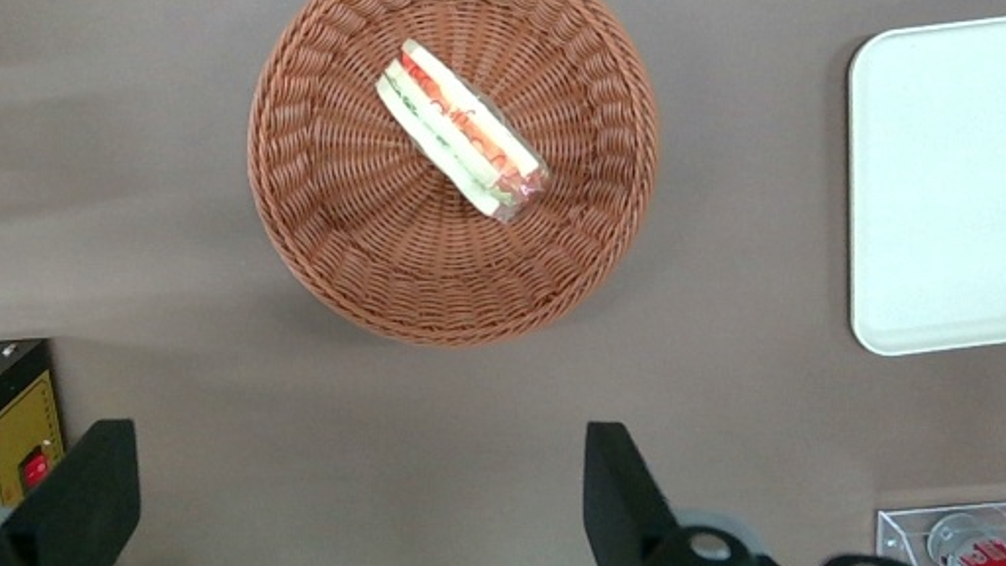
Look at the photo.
**Guess how far the sandwich at pixel (460,130) is from the lens.
a. 5.23 metres
b. 2.39 metres
c. 0.50 metres
d. 1.09 metres**
c

**the sandwich at pixel (460,130), width
a. 0.02 metres
b. 0.05 metres
c. 0.11 metres**
b

**how far away is the basket at pixel (323,219) from the camera in this shot
a. 1.18 metres
b. 0.30 metres
c. 2.35 metres
d. 0.59 metres**
d

**Looking at this photo, what's the depth of the tray at pixel (950,181)?
a. 0.60 metres
b. 0.11 metres
c. 0.19 metres
d. 0.34 metres**
a

